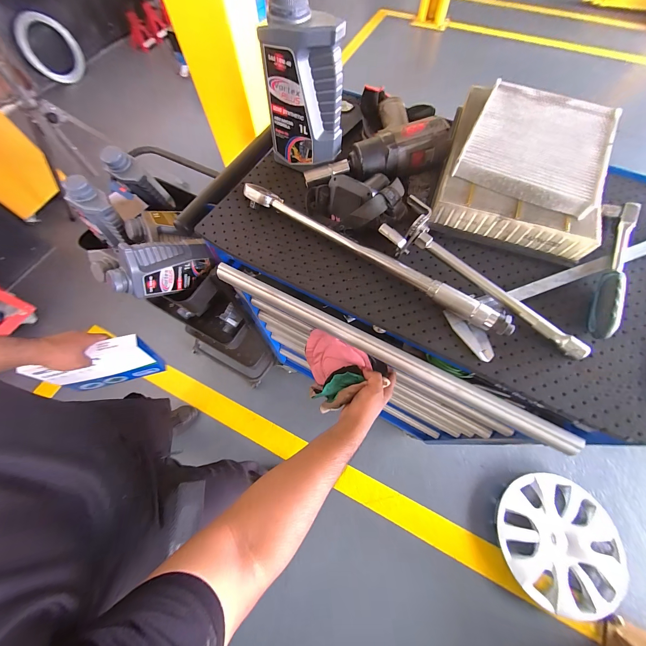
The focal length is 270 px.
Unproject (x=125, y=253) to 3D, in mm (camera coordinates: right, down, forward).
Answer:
(-384, -135, 535)

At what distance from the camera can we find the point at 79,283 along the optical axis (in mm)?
1556

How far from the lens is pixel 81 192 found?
587 mm

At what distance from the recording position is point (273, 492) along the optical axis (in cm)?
35.3

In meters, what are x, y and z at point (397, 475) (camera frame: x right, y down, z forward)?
(0.303, 0.618, 1.112)

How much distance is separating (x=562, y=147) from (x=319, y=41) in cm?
36.2

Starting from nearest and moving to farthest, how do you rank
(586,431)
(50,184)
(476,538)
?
(586,431) < (476,538) < (50,184)

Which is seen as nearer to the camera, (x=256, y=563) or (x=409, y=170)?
(x=256, y=563)

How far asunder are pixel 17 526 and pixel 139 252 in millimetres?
494

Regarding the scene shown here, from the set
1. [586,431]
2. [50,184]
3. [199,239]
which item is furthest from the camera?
[50,184]

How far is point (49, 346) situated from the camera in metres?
0.496

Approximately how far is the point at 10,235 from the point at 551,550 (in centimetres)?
283.9

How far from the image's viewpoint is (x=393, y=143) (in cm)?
43.1

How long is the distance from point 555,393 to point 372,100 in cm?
55.9

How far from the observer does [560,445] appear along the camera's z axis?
364 millimetres

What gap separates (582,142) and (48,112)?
69.65 inches

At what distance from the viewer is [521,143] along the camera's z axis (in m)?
0.397

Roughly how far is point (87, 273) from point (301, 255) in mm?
1759

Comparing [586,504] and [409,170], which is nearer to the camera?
[409,170]

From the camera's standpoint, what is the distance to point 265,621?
110.6 centimetres

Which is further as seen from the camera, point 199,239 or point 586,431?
point 199,239

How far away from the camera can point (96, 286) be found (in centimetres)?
159.8

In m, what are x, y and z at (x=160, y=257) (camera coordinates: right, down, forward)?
(-0.347, -0.139, 0.585)
